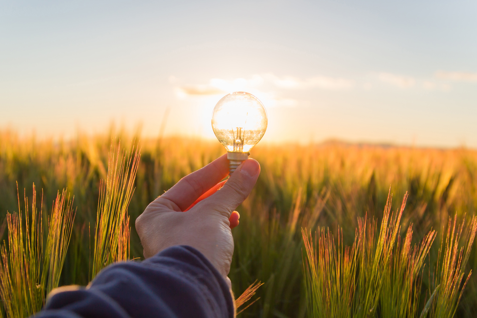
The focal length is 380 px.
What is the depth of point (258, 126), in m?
0.309
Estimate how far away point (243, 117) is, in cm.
30.3
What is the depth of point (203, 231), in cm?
24.1
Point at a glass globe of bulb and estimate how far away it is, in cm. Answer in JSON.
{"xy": [239, 125], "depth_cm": 30.6}
